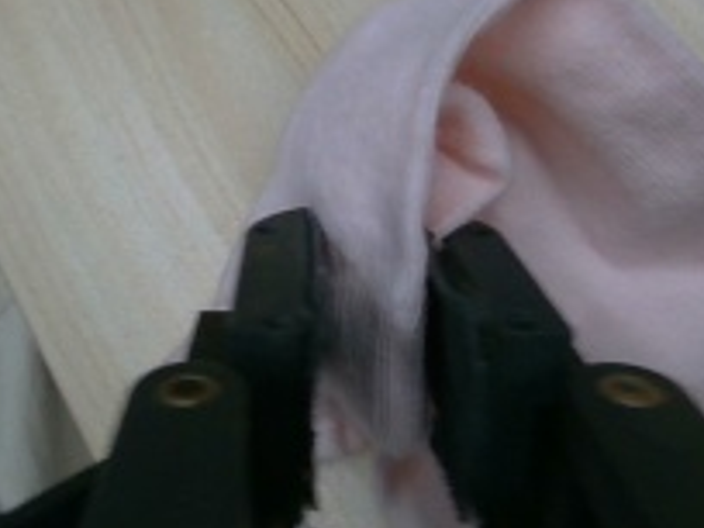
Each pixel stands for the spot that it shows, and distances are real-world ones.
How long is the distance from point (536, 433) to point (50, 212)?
0.375 ft

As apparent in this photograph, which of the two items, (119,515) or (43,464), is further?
(43,464)

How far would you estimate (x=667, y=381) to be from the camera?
0.072 metres

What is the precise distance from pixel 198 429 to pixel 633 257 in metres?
0.071

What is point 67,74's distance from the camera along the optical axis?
6.10 inches

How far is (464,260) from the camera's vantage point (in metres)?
0.088

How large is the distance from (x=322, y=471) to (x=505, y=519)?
2.42 inches

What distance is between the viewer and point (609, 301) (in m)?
0.109

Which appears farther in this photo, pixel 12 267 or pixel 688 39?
pixel 12 267

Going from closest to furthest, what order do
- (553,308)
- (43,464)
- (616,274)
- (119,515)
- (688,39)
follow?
(119,515), (553,308), (616,274), (688,39), (43,464)

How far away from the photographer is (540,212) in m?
0.113

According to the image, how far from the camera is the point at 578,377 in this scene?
0.240 ft

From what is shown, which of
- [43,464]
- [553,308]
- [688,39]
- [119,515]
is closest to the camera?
[119,515]

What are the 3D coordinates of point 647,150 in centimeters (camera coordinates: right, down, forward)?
(3.9, -1.5, 10.1)

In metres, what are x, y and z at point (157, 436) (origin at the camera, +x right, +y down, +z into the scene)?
(-0.017, 0.015, 0.063)

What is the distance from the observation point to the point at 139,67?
0.497ft

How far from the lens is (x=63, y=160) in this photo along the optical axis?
0.501ft

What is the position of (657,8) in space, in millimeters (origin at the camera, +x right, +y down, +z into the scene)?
(53, -45, 132)

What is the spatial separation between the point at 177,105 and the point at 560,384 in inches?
4.04

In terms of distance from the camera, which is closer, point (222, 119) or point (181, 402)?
point (181, 402)

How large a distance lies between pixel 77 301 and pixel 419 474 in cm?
7.8

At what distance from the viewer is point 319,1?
0.145 metres

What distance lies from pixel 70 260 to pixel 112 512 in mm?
105
